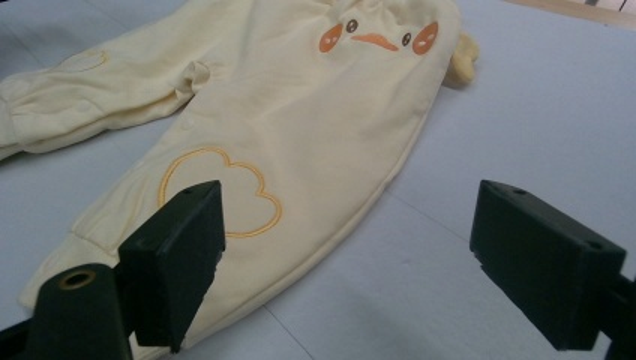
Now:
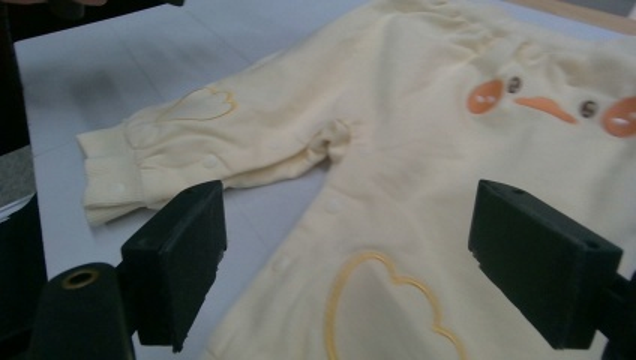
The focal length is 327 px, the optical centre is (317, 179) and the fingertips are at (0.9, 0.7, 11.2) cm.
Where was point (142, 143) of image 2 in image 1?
[13, 95]
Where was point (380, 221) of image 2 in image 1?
[225, 129]
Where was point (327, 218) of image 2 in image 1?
[182, 133]
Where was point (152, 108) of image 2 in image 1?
[29, 72]
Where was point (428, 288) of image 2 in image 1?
[258, 169]
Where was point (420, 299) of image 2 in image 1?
[249, 176]
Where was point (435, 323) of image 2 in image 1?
[260, 190]
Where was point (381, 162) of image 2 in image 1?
[233, 90]
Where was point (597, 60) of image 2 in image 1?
[411, 2]
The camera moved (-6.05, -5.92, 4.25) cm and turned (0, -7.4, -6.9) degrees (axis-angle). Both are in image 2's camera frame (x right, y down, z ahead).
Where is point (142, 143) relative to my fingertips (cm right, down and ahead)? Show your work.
Same point in image 1: (13, 95)
Lens distortion: small
With the camera's turn undone = (13, 95) rotated by (0, 7.4, 6.9) degrees = (94, 73)
Shift in y = 73 - 143 = -70 px
Pixels from centre = 73 - 179 = -106 px
Depth = (focal length · move down - pixels from centre · move ahead) / shift = (327 · (-5.92) - (-106) · 4.25) / (-70) = (-1935.84 - (-450.5)) / (-70) = -1485.34 / (-70) = 21.2 cm
Right of the camera = (x - centre x) · depth / focal length = (142 - 317) · 21.2 / 327 = -11.3 cm
Down from the camera = (y - centre y) · depth / focal length = (143 - 179) · 21.2 / 327 = -2.3 cm
Offset = (right, down, depth) - fingertips = (-11.3, -2.3, 21.2) - (0.9, 0.7, 11.2) = (-12.2, -3.0, 10.0) cm
Between the fingers? no
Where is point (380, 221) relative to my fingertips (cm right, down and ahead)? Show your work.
Same point in image 1: (225, 129)
Lens distortion: small
With the camera's turn undone = (225, 129) rotated by (0, 7.4, 6.9) degrees = (276, 122)
Shift in x = 276 - 380 = -104 px
Pixels from centre = 276 - 317 = -41 px
Depth = (focal length · move right - pixels from centre · move ahead) / shift = (327 · (-6.05) - (-41) · 4.25) / (-104) = (-1978.35 - (-174.25)) / (-104) = -1804.1 / (-104) = 17.3 cm
Right of the camera = (x - centre x) · depth / focal length = (380 - 317) · 17.3 / 327 = 3.3 cm
Down from the camera = (y - centre y) · depth / focal length = (221 - 179) · 17.3 / 327 = 2.2 cm
Offset = (right, down, depth) - fingertips = (3.3, 2.2, 17.3) - (0.9, 0.7, 11.2) = (2.4, 1.5, 6.1) cm
Between the fingers? no
